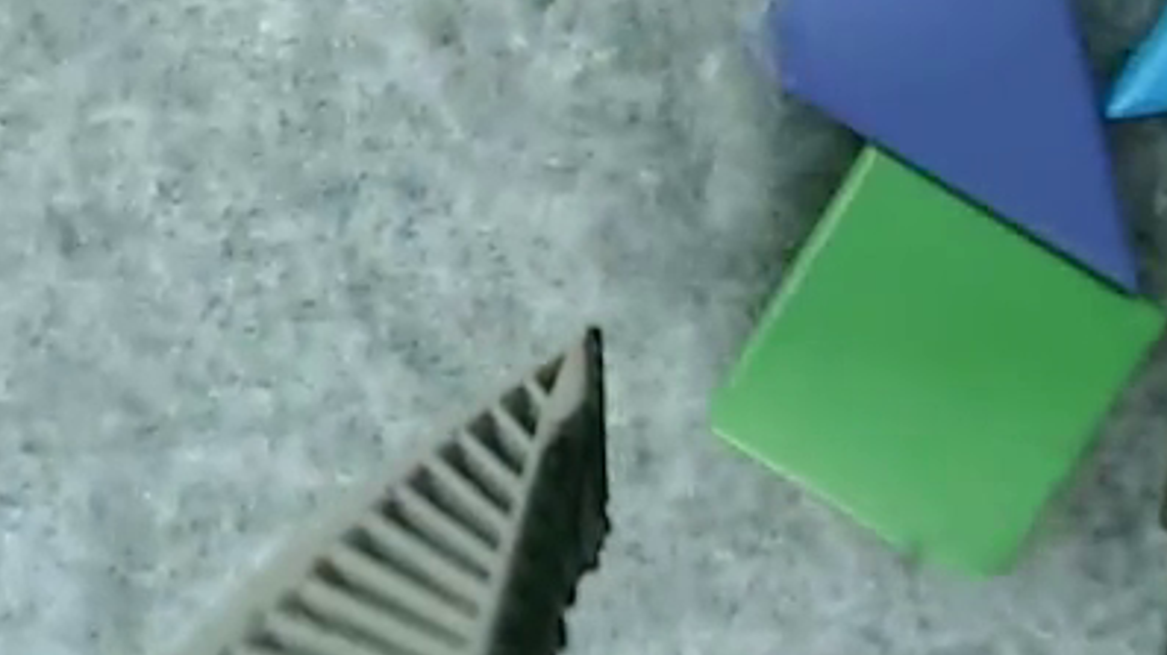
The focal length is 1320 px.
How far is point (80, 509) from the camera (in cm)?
15.8
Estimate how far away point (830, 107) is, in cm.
13.5
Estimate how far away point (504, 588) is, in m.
0.09
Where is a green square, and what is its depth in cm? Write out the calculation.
Location: (930, 368)
Opposite edges: (785, 278), (1077, 458)
Size in the image = √((1077 − 785)² + (458 − 278)²) = 343 px
Actual size ≈ 3.6 cm
Distance = focal length × actual size / size in the image = 1320 × 3.6 / 343 = 13.9 cm
